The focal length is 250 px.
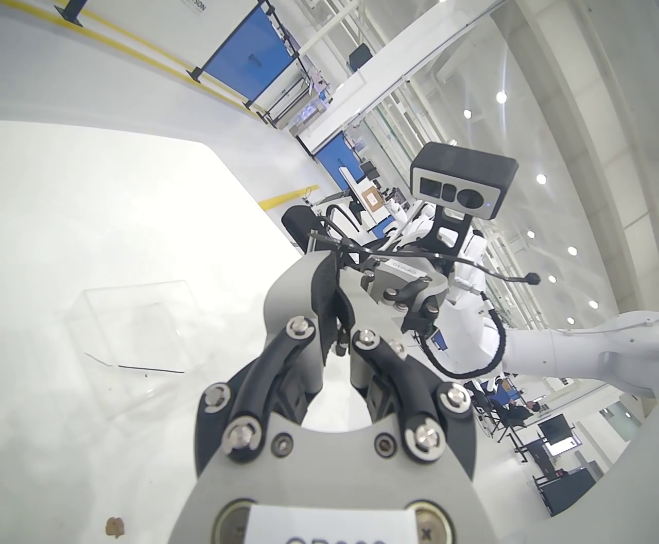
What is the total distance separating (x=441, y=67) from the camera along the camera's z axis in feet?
13.990

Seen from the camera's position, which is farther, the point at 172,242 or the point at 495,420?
the point at 495,420

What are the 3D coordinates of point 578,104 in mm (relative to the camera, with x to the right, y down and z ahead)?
(2891, -1993, 2613)

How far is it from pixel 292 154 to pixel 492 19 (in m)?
3.486

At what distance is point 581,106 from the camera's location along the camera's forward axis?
2.593 metres

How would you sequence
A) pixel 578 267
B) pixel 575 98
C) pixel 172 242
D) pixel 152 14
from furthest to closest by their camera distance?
1. pixel 578 267
2. pixel 575 98
3. pixel 152 14
4. pixel 172 242

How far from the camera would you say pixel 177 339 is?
25.9 cm

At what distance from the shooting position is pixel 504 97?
3662 millimetres

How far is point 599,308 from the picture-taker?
4.171 metres

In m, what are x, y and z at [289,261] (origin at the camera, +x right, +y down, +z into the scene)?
(-0.110, -0.026, 0.596)

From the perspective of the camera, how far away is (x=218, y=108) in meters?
2.794

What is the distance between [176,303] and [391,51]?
4.721m

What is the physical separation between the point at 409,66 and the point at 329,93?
1476 mm

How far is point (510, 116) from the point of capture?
12.475ft

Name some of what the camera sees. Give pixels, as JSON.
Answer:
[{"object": "thin black zip tie", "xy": [360, 251]}, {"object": "shallow clear tray", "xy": [134, 319]}]

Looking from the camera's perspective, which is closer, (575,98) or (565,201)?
(575,98)

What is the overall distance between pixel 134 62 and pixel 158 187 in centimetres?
260.6

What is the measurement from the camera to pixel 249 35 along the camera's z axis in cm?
257.1
